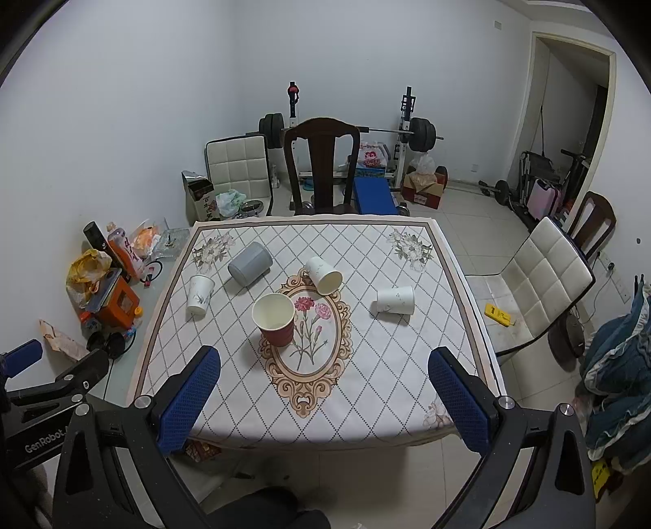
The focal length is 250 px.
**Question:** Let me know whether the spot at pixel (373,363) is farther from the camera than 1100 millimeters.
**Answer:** No

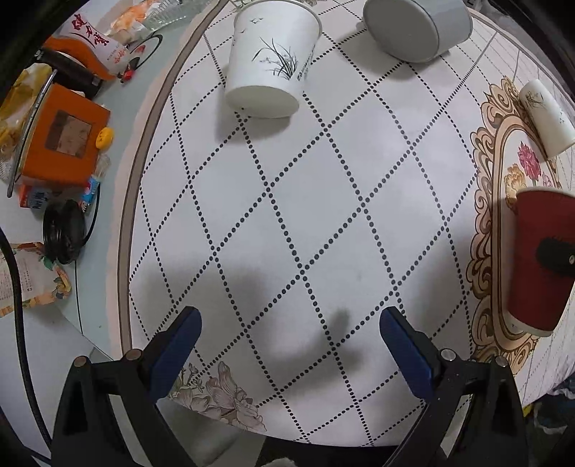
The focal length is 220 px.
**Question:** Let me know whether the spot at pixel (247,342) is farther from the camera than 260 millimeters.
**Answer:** No

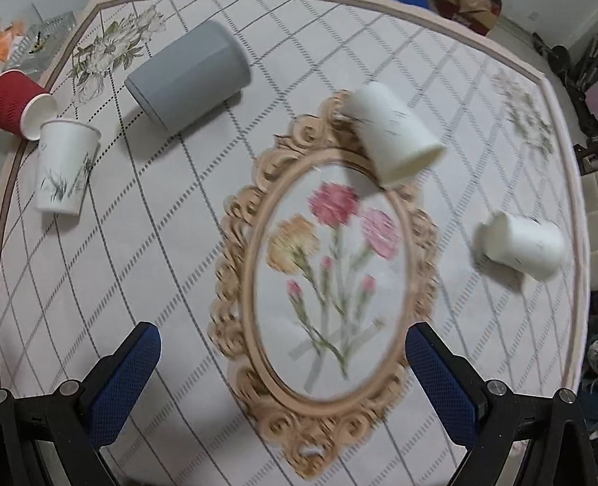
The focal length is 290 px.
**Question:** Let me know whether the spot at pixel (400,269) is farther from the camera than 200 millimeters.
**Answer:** Yes

